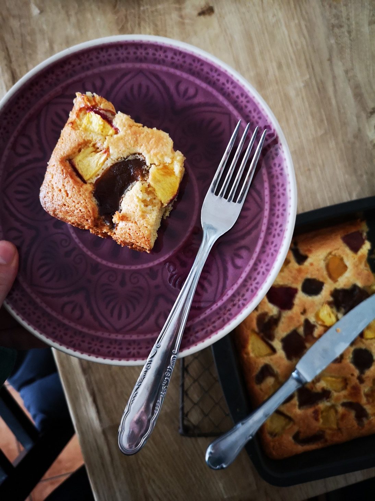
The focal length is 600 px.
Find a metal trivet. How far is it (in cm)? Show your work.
Position in the image: (201, 398)
Edges: (197, 352), (206, 436)
Apparent span = sqrt((206 - 197)**2 + (436 - 352)**2) = 84 px
True span ~ 6.1 cm
Depth = focal length * true span / apparent span = 600 * 6.1 / 84 = 43.6 cm
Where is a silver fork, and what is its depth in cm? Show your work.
Position in the image: (176, 320)
Edges: (126, 453), (256, 127)
Apparent span = sqrt((256 - 126)**2 + (453 - 127)**2) = 351 px
True span ~ 20.8 cm
Depth = focal length * true span / apparent span = 600 * 20.8 / 351 = 35.6 cm
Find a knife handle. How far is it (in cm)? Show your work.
Position in the image: (248, 426)
Edges: (208, 465), (301, 375)
Apparent span = sqrt((301 - 208)**2 + (465 - 375)**2) = 129 px
True span ~ 8.7 cm
Depth = focal length * true span / apparent span = 600 * 8.7 / 129 = 40.5 cm
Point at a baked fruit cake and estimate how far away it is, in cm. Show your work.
Position in the image: (112, 174)
Edges: (70, 113), (155, 238)
Apparent span = sqrt((155 - 70)**2 + (238 - 113)**2) = 151 px
True span ~ 9.0 cm
Depth = focal length * true span / apparent span = 600 * 9.0 / 151 = 35.8 cm
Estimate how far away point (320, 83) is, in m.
0.428
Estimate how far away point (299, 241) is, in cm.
43.0
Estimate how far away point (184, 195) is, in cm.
37.4
